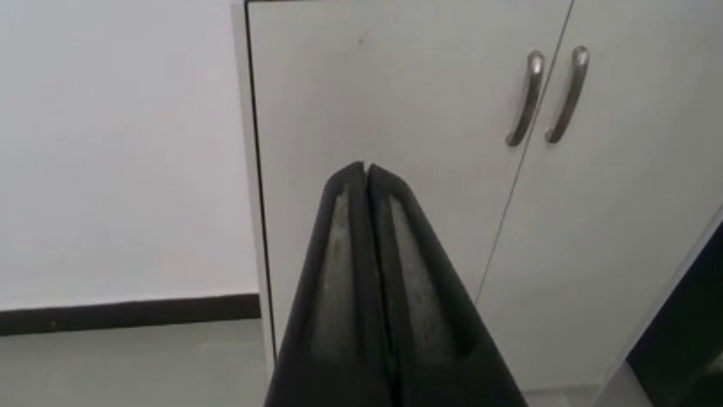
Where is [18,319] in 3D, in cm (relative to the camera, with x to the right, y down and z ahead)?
(-58.9, 20.0, 94.9)

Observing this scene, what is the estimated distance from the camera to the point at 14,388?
3.000ft

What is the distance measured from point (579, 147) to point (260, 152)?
0.285 meters

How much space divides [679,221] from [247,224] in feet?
1.895

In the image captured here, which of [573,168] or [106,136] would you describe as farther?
[106,136]

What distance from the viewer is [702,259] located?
2.785 feet

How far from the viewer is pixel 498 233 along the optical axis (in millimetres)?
594

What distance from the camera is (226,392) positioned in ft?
3.101

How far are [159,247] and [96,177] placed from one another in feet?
0.539

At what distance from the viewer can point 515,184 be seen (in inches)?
21.58

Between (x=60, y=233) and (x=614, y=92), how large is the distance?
2.508ft

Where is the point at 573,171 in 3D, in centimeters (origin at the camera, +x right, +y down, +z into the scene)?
(19.6, -2.9, 55.1)

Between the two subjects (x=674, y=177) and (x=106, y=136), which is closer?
(x=674, y=177)

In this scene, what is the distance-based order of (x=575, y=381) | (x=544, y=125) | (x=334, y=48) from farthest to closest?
(x=575, y=381)
(x=544, y=125)
(x=334, y=48)

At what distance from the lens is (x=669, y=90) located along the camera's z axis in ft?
1.656

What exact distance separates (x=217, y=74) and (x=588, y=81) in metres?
0.434

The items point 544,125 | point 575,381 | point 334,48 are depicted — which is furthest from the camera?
point 575,381

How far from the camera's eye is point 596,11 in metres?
0.438

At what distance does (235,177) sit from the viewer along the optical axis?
816mm

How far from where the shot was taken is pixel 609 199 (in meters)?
0.588

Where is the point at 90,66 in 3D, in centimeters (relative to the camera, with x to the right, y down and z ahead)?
(-32.7, -16.6, 67.7)

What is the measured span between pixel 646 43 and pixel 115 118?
0.601 metres
